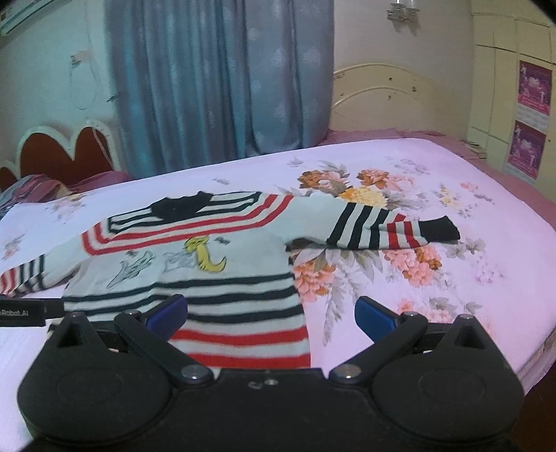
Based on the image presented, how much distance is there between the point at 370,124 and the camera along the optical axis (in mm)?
1880

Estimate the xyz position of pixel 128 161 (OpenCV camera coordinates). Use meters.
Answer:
(-1.077, -0.567, 1.658)

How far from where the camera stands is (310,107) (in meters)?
1.594

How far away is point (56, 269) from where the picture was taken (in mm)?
425

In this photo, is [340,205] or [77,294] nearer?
[77,294]

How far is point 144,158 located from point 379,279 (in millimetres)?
1795

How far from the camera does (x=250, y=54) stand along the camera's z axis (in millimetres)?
1358

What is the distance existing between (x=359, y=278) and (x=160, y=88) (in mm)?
1727

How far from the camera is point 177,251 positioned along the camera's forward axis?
0.468 metres

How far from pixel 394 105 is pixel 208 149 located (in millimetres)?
1571

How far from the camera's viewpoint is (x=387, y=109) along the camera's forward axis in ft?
5.973

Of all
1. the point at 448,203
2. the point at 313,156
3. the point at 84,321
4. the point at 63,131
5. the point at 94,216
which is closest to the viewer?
the point at 84,321

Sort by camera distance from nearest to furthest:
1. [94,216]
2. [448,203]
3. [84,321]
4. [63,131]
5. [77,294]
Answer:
[84,321], [77,294], [448,203], [94,216], [63,131]

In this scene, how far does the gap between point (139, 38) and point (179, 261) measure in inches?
68.23

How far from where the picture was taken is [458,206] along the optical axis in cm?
51.9

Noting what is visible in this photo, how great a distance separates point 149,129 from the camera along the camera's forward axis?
5.094ft

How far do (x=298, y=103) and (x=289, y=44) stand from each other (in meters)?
0.428

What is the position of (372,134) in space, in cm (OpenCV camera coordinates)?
(79.6, -82.0, 183.8)

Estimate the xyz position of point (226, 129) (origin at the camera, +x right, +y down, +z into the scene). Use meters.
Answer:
(-0.327, -0.760, 1.701)

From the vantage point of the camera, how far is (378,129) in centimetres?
191.0

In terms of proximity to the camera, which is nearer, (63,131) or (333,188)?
(333,188)

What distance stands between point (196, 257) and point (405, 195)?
50.3 cm

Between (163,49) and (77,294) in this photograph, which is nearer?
(77,294)
